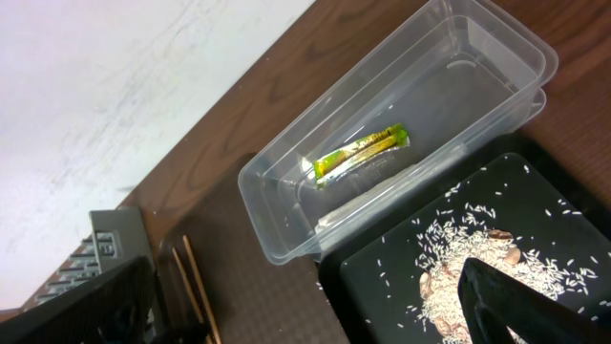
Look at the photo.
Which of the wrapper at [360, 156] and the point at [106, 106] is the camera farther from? The point at [106, 106].
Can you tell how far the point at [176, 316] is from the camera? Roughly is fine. 55 cm.
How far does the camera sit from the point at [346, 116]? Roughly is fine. 39 cm.
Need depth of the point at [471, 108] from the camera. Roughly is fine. 35 cm.
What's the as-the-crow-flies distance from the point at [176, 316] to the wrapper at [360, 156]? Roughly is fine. 44 cm.
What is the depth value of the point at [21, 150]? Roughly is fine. 51 cm.
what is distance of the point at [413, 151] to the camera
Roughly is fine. 37 cm.
